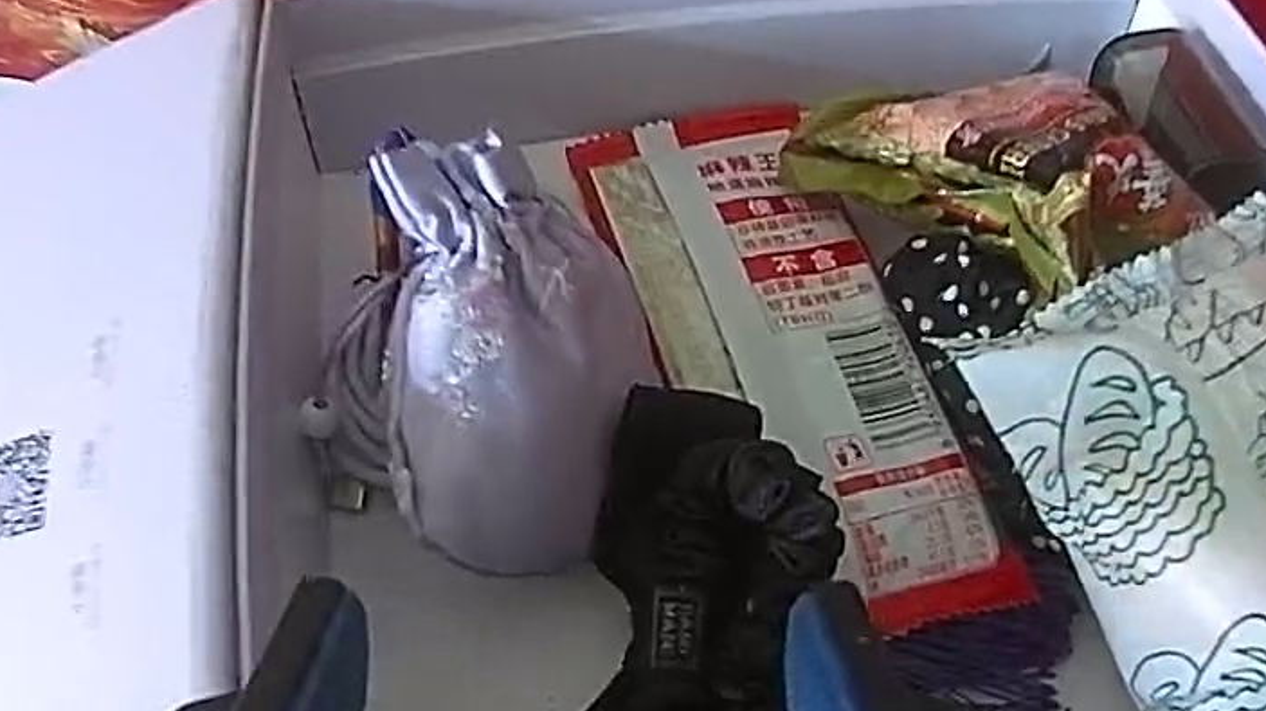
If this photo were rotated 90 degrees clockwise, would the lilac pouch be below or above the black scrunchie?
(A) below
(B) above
(B) above
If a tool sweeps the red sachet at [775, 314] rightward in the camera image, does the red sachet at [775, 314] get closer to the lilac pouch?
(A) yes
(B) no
(B) no
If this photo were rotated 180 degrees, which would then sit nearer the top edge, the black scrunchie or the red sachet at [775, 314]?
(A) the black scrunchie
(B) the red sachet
(A) the black scrunchie
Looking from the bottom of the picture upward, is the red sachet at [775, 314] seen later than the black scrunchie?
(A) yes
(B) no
(A) yes
